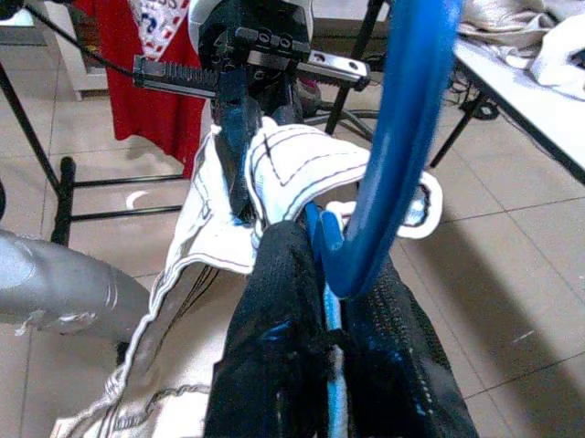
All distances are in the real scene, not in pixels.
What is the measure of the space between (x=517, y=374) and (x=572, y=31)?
2.734 feet

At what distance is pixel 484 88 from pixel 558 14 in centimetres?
22.9

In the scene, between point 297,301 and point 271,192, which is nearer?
point 297,301

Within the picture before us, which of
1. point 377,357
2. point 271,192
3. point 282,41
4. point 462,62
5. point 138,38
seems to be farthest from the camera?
point 138,38

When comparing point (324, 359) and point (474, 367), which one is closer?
point (324, 359)

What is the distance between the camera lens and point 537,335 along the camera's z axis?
1.060 metres

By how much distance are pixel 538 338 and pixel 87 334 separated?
115.3 centimetres

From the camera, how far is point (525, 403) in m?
0.940

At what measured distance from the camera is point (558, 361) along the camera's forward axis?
3.346ft

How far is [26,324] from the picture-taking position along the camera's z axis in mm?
405

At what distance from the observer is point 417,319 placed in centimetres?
6.3

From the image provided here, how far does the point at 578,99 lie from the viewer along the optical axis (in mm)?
618

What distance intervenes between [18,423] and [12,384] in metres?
0.090

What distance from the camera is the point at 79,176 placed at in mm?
1218

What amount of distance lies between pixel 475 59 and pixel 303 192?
0.699 meters

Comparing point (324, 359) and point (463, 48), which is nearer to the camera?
point (324, 359)

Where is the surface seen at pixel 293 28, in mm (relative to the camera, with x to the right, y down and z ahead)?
(1, -88, 172)

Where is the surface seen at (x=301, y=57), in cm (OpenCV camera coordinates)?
(0.4, -7.5, 17.5)

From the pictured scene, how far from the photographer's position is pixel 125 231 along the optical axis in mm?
1096

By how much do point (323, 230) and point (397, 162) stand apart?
20 millimetres

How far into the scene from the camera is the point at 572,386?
98.6 cm

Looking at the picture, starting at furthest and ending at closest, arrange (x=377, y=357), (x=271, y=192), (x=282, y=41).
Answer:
(x=282, y=41), (x=271, y=192), (x=377, y=357)

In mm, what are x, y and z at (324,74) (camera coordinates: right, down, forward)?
(18, -76, 199)
